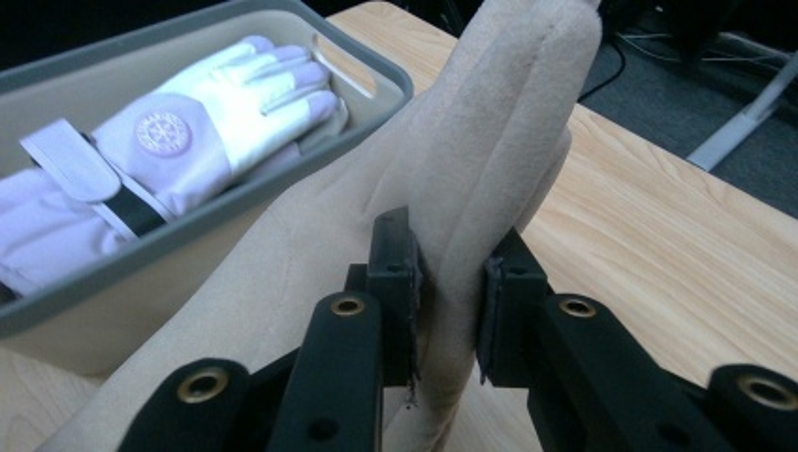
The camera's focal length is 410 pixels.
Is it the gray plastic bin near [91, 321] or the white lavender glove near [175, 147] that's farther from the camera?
the white lavender glove

